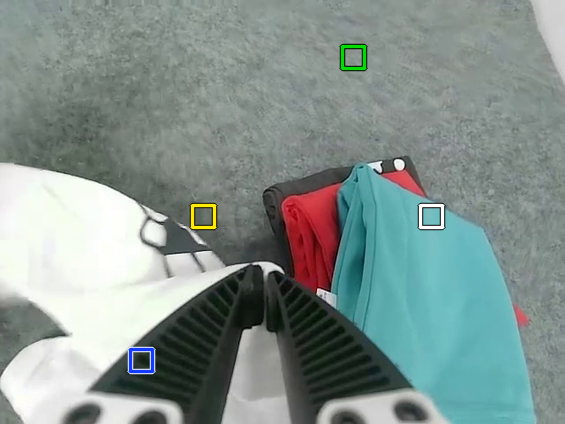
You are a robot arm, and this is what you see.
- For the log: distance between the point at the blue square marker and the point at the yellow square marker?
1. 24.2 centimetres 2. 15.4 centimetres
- 1. 24.2 centimetres
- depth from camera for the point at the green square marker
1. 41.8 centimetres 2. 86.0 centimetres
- 1. 41.8 centimetres
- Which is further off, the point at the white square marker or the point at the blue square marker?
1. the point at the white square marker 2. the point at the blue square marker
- 1. the point at the white square marker
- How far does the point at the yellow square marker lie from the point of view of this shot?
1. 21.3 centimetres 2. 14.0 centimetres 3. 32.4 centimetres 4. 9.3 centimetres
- 3. 32.4 centimetres
